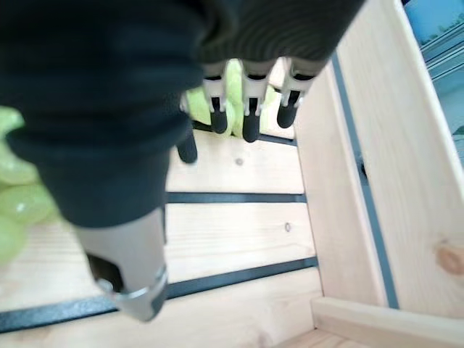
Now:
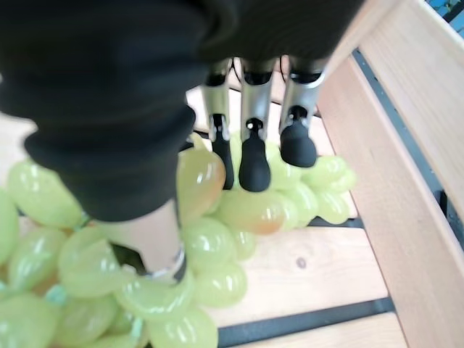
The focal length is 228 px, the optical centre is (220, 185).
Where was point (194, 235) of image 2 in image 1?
hidden
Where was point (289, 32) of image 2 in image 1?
on the gripper
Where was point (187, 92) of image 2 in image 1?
on the gripper
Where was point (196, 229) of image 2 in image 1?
hidden
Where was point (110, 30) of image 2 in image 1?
on the gripper
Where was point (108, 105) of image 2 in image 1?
on the gripper
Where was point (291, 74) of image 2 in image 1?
on the gripper
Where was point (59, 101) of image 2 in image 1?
on the gripper
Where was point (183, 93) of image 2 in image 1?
on the gripper
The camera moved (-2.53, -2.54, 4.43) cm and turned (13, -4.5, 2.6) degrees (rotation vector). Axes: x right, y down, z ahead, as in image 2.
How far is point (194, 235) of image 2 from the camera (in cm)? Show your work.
Match in image 1: hidden, so can't triangulate
Depth by eye: about 11.7 cm
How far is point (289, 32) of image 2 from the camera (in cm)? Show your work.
Match in image 1: it moves with the camera, so can't triangulate
Depth by eye: about 6.2 cm
